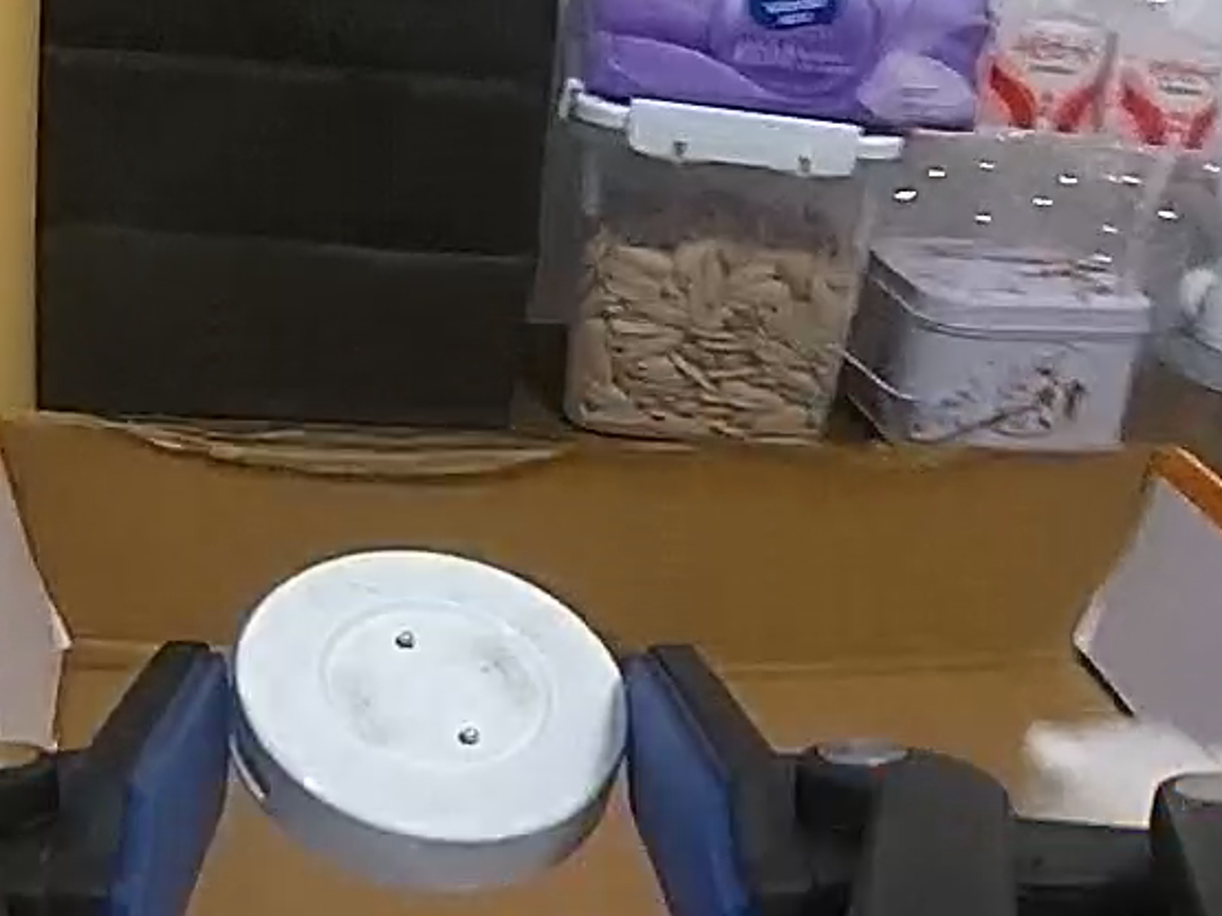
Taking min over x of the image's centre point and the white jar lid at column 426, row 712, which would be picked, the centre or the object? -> the object
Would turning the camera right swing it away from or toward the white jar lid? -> away from
